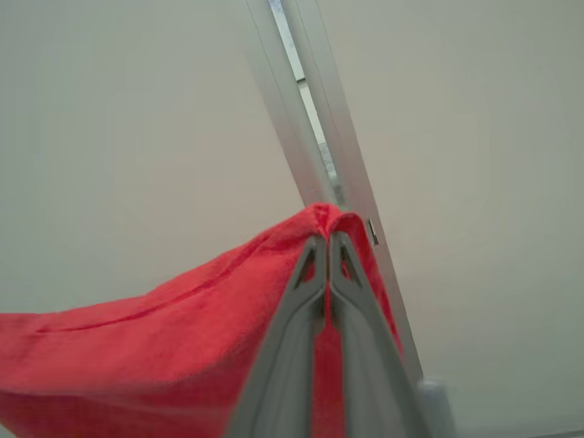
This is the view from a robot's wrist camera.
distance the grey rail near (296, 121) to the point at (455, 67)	16.4cm
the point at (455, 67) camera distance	28.4cm
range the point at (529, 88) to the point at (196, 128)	34.0cm
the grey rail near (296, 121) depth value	32.0cm
